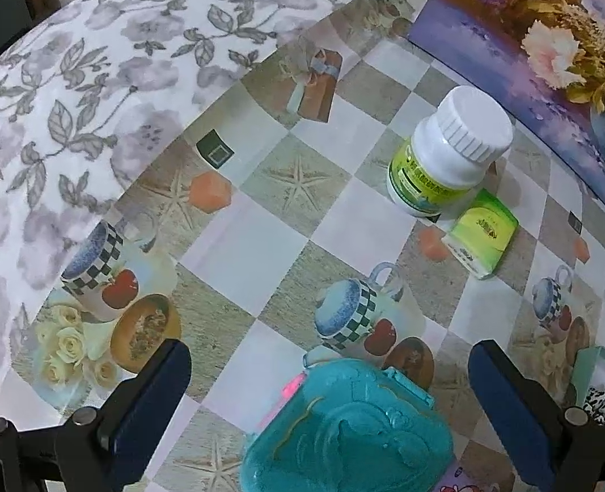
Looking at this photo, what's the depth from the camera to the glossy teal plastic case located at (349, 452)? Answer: 0.121 metres
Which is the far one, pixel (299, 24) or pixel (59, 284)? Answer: pixel (299, 24)
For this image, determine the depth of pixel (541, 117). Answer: 0.323 metres
